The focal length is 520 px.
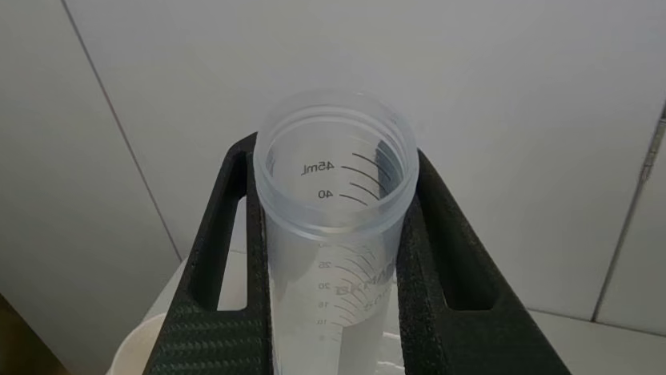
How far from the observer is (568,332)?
42.9 centimetres

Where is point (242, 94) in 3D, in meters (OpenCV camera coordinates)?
(-0.069, -0.070, 0.385)

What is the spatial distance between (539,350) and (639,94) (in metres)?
0.274

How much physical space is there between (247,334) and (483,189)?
324 mm

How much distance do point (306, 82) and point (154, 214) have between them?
0.875 feet

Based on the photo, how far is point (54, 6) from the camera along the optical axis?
0.379 m

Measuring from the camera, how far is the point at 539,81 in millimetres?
309

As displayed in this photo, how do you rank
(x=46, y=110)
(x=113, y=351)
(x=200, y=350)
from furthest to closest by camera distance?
(x=113, y=351), (x=46, y=110), (x=200, y=350)

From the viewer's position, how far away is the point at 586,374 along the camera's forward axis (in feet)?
1.328

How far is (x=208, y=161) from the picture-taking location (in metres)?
0.449

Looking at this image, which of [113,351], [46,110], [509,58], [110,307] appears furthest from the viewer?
[113,351]

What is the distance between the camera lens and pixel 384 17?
31.0cm

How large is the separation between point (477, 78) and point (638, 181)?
11.8 cm

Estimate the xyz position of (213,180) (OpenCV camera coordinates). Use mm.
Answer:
(-111, -6, 466)

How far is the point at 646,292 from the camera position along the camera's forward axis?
391 millimetres

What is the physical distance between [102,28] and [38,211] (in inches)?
13.36

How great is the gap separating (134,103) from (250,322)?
1.304 ft

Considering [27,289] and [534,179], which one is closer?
[534,179]

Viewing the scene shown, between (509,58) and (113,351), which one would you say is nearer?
(509,58)

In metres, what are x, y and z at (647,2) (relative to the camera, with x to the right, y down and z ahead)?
(0.154, -0.091, 0.266)

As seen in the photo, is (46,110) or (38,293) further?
(38,293)

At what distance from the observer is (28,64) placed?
43.3 centimetres

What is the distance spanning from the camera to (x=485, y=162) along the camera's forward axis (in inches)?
14.12
